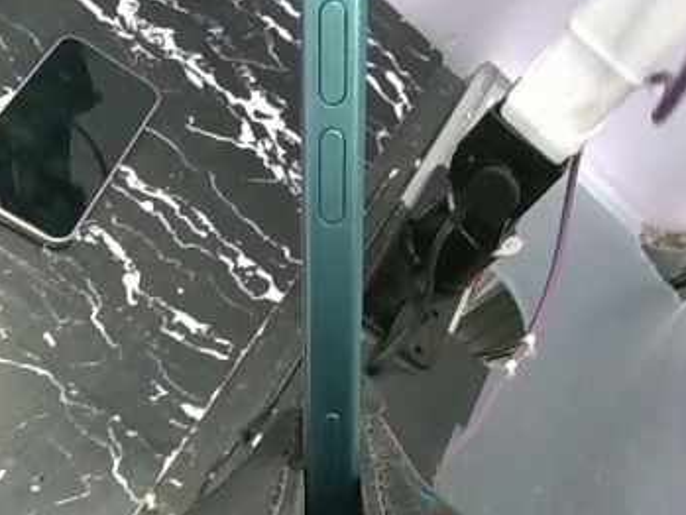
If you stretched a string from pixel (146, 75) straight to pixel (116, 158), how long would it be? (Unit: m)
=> Approximately 0.084 metres.
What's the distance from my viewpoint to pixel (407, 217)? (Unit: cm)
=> The depth is 61.6 centimetres.
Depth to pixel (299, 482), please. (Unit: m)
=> The camera is 0.107 metres from pixel (299, 482).
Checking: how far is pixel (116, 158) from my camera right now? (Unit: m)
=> 0.485 metres.
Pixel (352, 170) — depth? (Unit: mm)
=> It's roughly 98 millimetres from the lens.
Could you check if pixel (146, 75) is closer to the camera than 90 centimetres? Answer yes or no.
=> yes
